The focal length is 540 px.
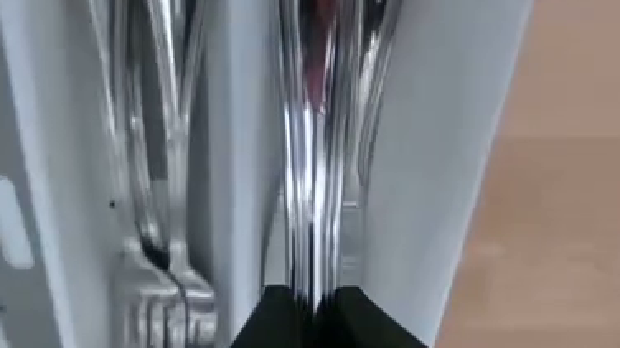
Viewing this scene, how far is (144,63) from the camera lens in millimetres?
160

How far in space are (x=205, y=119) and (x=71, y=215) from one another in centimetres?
5.3

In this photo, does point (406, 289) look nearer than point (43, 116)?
No

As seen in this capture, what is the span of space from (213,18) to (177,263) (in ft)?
0.29

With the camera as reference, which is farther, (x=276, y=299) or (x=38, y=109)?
(x=38, y=109)

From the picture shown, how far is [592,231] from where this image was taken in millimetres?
223

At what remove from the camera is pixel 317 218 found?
0.11m

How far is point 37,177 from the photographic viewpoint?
15.2 centimetres

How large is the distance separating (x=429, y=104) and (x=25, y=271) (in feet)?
0.54

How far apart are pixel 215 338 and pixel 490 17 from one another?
0.14 meters

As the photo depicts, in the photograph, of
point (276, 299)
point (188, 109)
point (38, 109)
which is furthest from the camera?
point (188, 109)

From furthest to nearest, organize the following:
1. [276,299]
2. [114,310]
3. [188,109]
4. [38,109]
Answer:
1. [114,310]
2. [188,109]
3. [38,109]
4. [276,299]

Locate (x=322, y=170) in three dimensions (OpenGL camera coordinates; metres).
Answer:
(0.002, 0.001, -0.114)

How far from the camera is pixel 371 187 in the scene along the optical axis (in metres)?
0.18

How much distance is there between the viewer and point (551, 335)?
0.823ft

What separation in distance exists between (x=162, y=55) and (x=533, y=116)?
12.7 cm

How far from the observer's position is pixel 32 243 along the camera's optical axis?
19.5 cm

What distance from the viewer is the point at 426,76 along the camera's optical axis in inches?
6.33

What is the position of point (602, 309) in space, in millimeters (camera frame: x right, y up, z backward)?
(128, -60, -245)

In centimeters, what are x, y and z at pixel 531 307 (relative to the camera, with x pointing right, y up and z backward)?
(9.6, -5.9, -24.1)

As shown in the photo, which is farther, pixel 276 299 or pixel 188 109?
pixel 188 109

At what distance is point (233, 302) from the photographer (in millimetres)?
190

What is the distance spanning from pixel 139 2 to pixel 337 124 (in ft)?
0.24
